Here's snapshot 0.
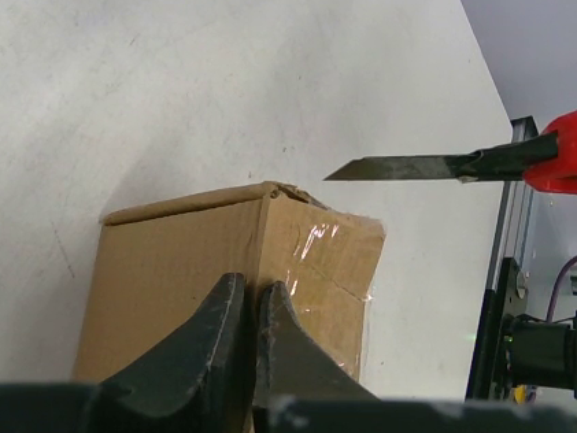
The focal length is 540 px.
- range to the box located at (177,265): 17 centimeters
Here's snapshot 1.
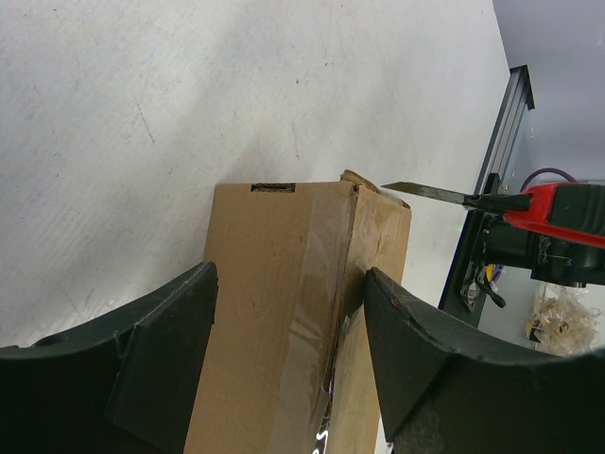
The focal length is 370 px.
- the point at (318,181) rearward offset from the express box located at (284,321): 12 centimeters
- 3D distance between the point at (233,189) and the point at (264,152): 5 centimeters
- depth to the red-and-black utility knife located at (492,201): 13 centimeters
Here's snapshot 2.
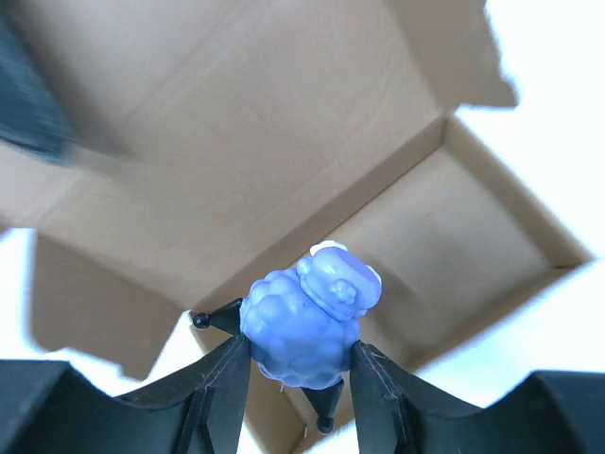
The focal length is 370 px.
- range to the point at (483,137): 21 centimeters
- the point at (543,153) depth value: 20 centimeters
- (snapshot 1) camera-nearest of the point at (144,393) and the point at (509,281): The point at (144,393)
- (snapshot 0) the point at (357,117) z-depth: 36 centimeters
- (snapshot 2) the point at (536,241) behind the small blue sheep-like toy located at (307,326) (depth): 8 centimeters
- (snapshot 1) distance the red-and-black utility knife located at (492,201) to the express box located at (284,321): 9 centimeters
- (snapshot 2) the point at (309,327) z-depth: 12 centimeters
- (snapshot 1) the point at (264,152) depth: 23 centimeters
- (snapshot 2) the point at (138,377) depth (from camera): 19 centimeters
